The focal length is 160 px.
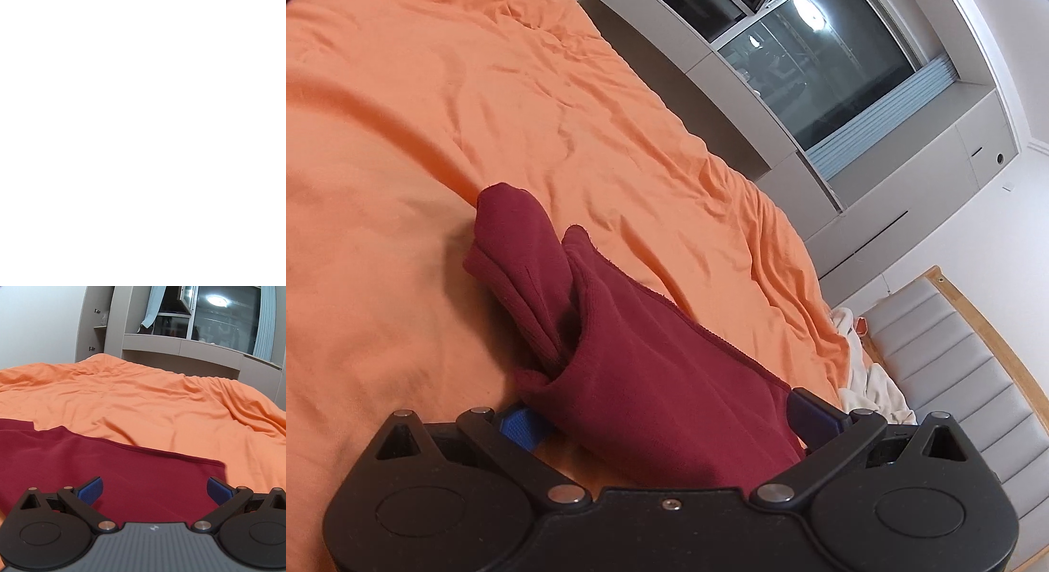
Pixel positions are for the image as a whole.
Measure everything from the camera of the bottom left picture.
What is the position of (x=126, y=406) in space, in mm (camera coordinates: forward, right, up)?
(553, -55, 77)

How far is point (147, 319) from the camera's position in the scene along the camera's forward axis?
1777 millimetres

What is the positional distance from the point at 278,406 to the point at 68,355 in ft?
8.174

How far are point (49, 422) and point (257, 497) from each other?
502mm

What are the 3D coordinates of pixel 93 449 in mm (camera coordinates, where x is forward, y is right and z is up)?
(307, -97, -39)

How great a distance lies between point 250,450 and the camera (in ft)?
1.186

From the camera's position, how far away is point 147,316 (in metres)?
1.815

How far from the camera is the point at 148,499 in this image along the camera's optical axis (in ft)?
0.675

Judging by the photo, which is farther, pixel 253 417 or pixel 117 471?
pixel 253 417

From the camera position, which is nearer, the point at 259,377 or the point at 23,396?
the point at 23,396

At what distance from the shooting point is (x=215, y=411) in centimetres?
64.3

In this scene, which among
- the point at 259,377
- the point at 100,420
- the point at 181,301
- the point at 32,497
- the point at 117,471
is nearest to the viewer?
the point at 32,497

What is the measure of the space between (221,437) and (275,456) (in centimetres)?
17.3

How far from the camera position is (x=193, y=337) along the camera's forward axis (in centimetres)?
212.0

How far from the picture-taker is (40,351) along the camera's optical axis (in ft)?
4.421

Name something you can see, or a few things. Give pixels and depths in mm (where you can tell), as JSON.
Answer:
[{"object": "window", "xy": [222, 314]}, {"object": "maroon garment", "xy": [118, 473], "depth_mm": 251}, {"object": "orange bedspread", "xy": [153, 409], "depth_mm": 585}]

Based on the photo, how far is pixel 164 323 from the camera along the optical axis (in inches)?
84.42

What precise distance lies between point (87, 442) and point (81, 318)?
6.686ft
